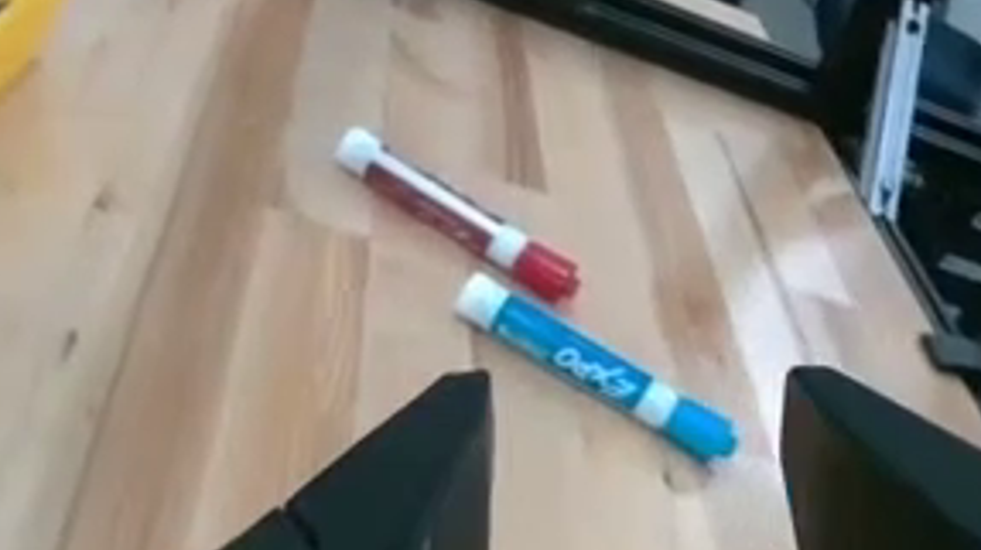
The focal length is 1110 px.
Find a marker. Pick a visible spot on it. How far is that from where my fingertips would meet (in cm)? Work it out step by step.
Where the fingertips would meet: pixel (650, 426), depth: about 11.0 cm
Marker: pixel (514, 319), depth: about 43.4 cm
Forward = object depth - fingertip depth = 43.4 - 11.0 = 32.4 cm
Right of the fingertips: about -2.3 cm
Down from the fingertips: about 1.5 cm
Distance = sqrt(forward^2 + right^2 + down^2) = sqrt(32.4^2 + (-2.3)^2 + 1.5^2) = 32.5 cm
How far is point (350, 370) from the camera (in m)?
0.395
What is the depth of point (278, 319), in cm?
40.1
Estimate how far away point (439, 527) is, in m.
0.075
